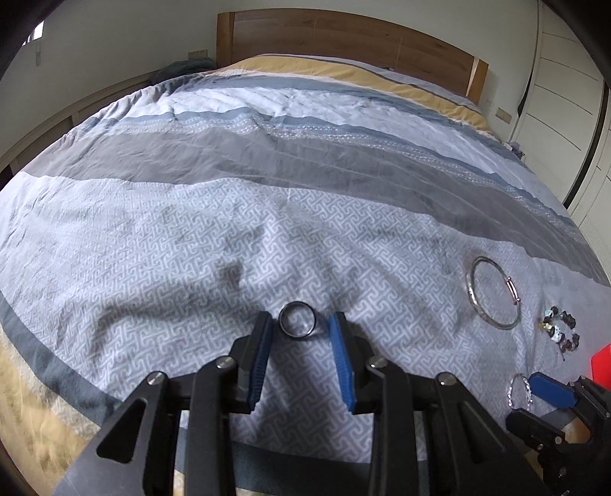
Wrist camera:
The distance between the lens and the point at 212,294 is 12 centimeters.
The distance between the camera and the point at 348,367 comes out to 8 centimeters.
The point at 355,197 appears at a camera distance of 19 centimeters.
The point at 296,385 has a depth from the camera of 9 centimeters.
